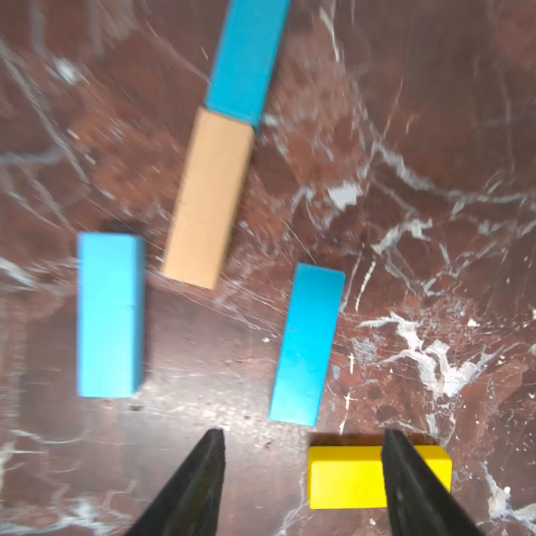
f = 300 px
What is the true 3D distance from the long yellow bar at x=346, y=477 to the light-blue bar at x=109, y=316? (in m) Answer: 0.168 metres
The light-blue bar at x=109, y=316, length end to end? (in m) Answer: 0.088 metres
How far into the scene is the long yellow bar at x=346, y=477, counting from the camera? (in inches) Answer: 7.4 inches
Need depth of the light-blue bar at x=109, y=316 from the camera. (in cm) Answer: 17.0 centimetres
